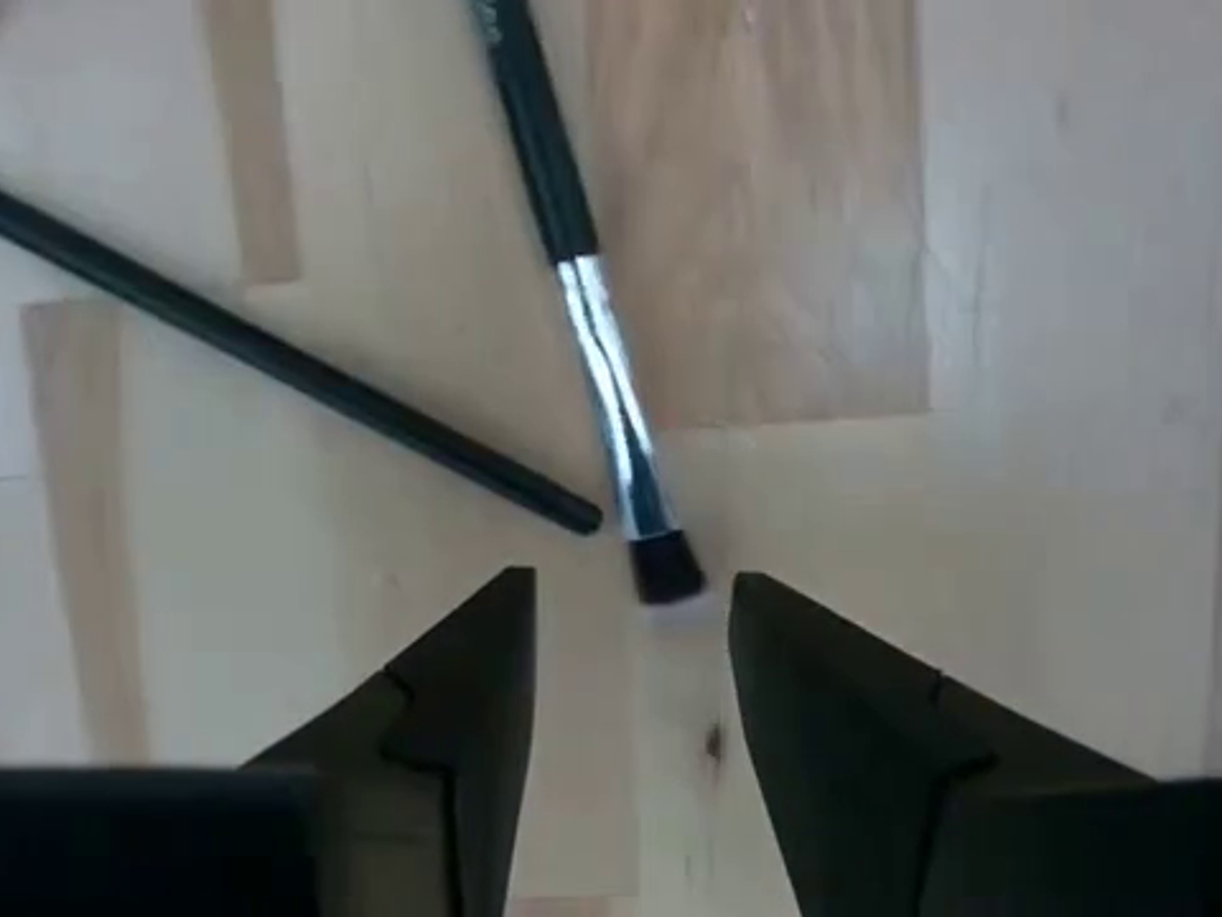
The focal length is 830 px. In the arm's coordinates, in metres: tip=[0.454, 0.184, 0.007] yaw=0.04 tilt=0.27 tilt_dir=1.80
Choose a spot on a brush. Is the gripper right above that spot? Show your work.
Brush: pixel (668, 571)
Where the gripper would land: (632, 575)
Error right in the image ≈ 0.006 m
Error up in the image ≈ 0.000 m
Image right, in the arm's axes = (cos(yaw), sin(yaw)) = (cos(0.04), sin(0.04)) = (0.999, 0.040)
Image up, in the arm's axes = (-sin(yaw), cos(yaw)) = (-0.040, 0.999)
Move = error right × image right + error up × image up = 0.006 × (0.999, 0.040) + 0.000 × (-0.040, 0.999) = (0.006, 0.000) m
Target = tip + move = (0.454, 0.184) + (0.006, 0.000) = (0.460, 0.184) m
Length of the move = √(0.006² + 0.000²) = 0.006 m
Lined up (within 0.02 m)? 0.006 < 0.02, so yes
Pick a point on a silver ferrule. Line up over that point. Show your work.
Silver ferrule: pixel (645, 508)
Where the gripper would land: (632, 575)
Error right in the image ≈ 0.002 m
Error up in the image ≈ 0.010 m
Image right, in the arm's axes = (cos(yaw), sin(yaw)) = (cos(0.04), sin(0.04)) = (0.999, 0.040)
Image up, in the arm's axes = (-sin(yaw), cos(yaw)) = (-0.040, 0.999)
Move = error right × image right + error up × image up = 0.002 × (0.999, 0.040) + 0.010 × (-0.040, 0.999) = (0.002, 0.010) m
Target = tip + move = (0.454, 0.184) + (0.002, 0.010) = (0.456, 0.194) m
Length of the move = √(0.002² + 0.010²) = 0.010 m
Already lined up (within 0.02 m)? 0.010 < 0.02, so yes
